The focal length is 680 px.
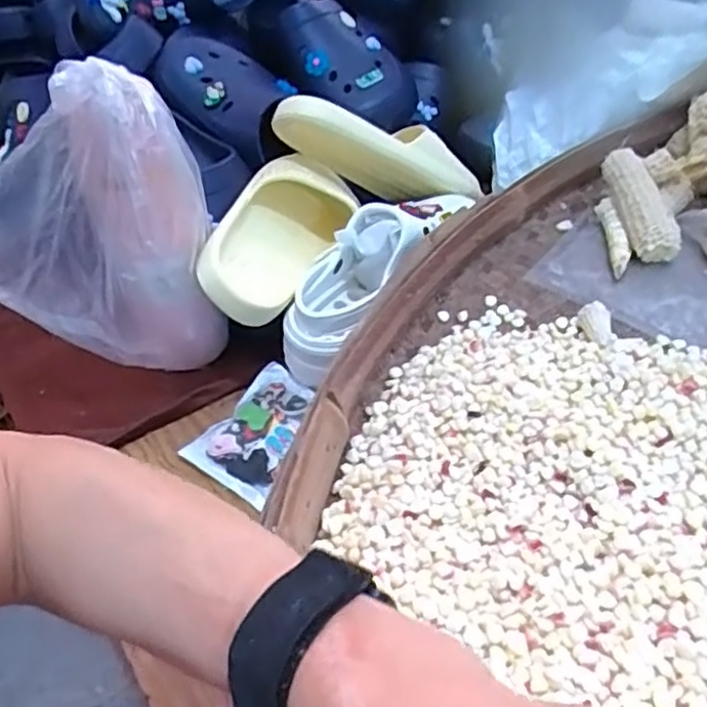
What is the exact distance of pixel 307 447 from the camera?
43.8 centimetres

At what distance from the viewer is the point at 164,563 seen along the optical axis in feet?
0.754

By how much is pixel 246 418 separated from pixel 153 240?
15.7 centimetres

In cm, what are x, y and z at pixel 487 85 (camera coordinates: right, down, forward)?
(16.2, -32.4, 82.5)

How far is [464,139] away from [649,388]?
1.477 feet

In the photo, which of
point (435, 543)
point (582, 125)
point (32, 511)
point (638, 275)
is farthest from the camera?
point (582, 125)

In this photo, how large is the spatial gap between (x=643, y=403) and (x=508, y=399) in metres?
0.096

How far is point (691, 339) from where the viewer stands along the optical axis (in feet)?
1.777

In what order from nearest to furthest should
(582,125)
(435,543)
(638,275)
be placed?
(435,543), (638,275), (582,125)

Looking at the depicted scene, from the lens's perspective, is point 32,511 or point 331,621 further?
point 32,511

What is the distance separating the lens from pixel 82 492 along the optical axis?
0.823 ft

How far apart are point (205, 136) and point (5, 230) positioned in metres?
0.245

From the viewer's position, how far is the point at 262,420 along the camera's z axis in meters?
0.550

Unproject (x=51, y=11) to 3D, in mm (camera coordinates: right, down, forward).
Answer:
(-386, -438, 874)

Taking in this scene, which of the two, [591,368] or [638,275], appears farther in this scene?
[638,275]

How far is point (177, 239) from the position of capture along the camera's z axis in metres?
0.504

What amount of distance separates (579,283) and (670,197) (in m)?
0.129

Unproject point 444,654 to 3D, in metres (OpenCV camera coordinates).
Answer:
(0.028, 0.092, 0.208)

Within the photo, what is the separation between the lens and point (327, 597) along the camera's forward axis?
0.693 ft

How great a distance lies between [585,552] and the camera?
0.416 m

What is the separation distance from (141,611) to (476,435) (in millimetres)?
295

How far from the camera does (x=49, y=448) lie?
0.881 ft

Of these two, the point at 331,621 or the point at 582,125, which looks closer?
the point at 331,621
